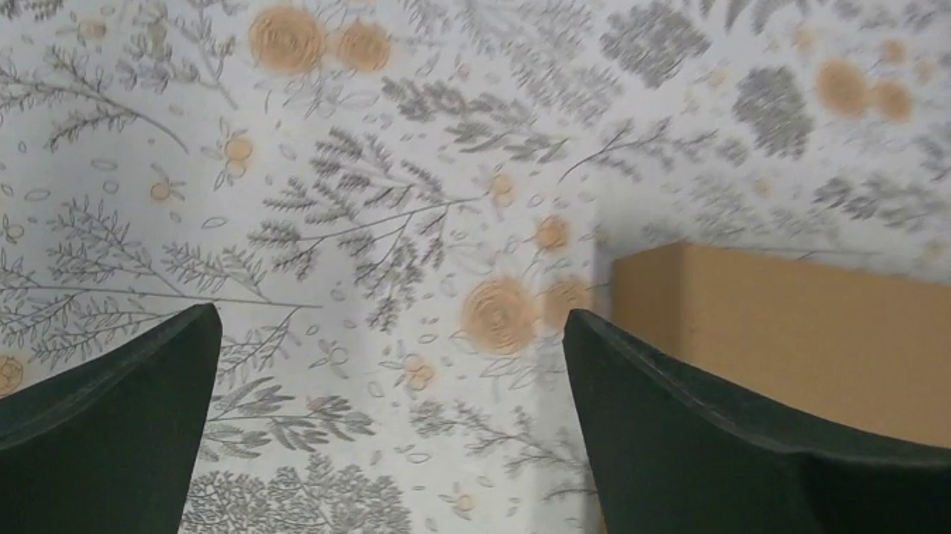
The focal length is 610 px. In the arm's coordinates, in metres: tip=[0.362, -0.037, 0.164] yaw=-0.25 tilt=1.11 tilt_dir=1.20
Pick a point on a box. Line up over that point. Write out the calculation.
Box: pixel (868, 348)
Going straight down, the gripper lands at: (329, 352)
Offset right in the image ≈ 0.252 m
Offset up in the image ≈ 0.001 m
Image right, in the arm's axes = (cos(yaw), sin(yaw)) = (cos(-0.25), sin(-0.25)) = (0.969, -0.247)
Image up, in the arm's axes = (-sin(yaw), cos(yaw)) = (0.247, 0.969)
Move = offset right * image right + offset up * image up = 0.252 * (0.969, -0.247) + 0.001 * (0.247, 0.969) = (0.244, -0.061) m
Goal = tip + move = (0.362, -0.037) + (0.244, -0.061) = (0.606, -0.098) m
Length of the move = sqrt(0.244^2 + (-0.061)^2) = 0.252 m
Lined up to begin with (within 0.02 m)? 0.252 >= 0.02, so no
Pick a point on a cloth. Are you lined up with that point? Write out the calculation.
Cloth: pixel (337, 116)
Going straight down, the gripper lands at: (329, 352)
Offset right in the image ≈ 0.000 m
Offset up in the image ≈ 0.122 m
Image right, in the arm's axes = (cos(yaw), sin(yaw)) = (cos(-0.25), sin(-0.25)) = (0.969, -0.247)
Image up, in the arm's axes = (-sin(yaw), cos(yaw)) = (0.247, 0.969)
Move = offset right * image right + offset up * image up = 0.000 * (0.969, -0.247) + 0.122 * (0.247, 0.969) = (0.030, 0.118) m
Goal = tip + move = (0.362, -0.037) + (0.030, 0.118) = (0.392, 0.081) m
Length of the move = sqrt(0.030^2 + 0.118^2) = 0.122 m
Lined up (within 0.02 m)? 0.122 >= 0.02, so no
